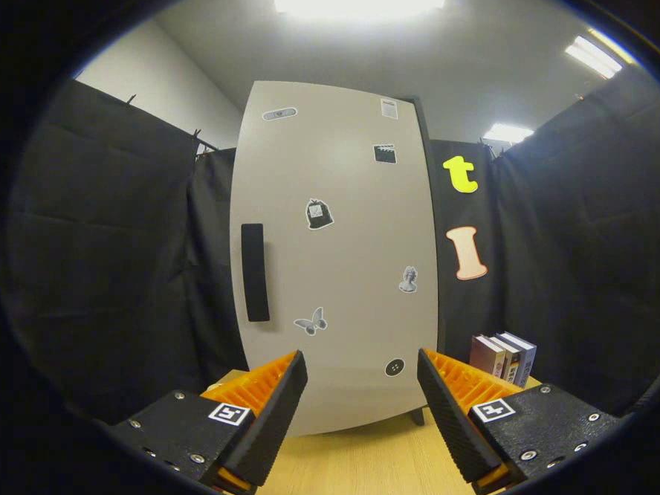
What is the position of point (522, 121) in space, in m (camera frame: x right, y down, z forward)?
(2.106, -1.705, 1.751)

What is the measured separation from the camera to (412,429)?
0.398 metres

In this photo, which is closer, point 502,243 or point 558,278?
point 558,278

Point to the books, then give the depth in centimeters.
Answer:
(496,356), 43.4 centimeters

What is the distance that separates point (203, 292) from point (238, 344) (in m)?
0.312

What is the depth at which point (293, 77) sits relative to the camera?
1769mm

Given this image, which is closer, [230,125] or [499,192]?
[499,192]

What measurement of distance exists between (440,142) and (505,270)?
978 millimetres

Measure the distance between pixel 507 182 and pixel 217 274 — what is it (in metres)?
1.620

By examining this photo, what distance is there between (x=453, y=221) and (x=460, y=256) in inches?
8.38

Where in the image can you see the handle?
(255, 273)

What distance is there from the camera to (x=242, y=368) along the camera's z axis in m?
0.924

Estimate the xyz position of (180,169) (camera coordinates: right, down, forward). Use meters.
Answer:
(-0.862, -0.501, 1.127)

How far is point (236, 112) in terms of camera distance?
7.073 feet

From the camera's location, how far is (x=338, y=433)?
1.330ft

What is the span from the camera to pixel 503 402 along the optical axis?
5.4cm

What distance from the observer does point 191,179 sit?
3.861ft

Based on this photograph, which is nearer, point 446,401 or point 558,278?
point 446,401

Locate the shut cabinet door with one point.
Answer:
(336, 256)

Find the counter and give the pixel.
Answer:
(359, 465)

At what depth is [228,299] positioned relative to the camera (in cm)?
100.0
